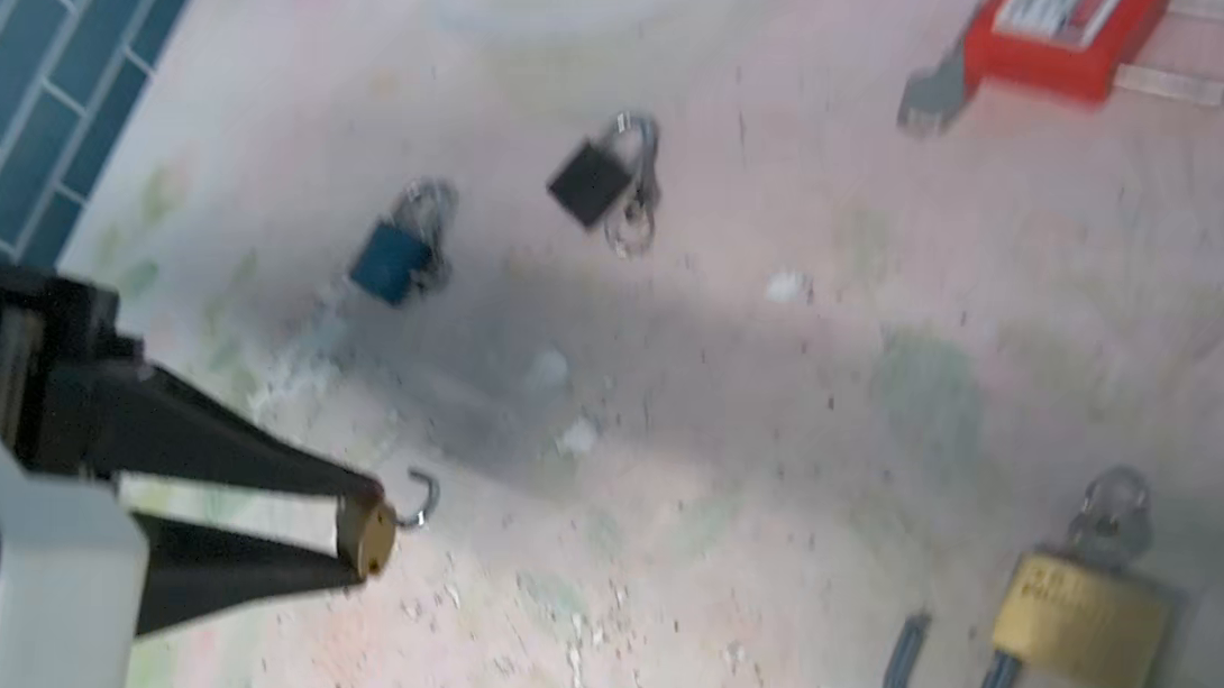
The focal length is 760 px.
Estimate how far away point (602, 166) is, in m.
0.331
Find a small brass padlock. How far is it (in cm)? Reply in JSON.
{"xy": [1083, 620], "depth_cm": 20.3}
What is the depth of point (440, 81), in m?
0.426
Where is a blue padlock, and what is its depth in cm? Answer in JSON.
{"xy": [401, 264], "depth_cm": 37.6}
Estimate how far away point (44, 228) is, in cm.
64.7
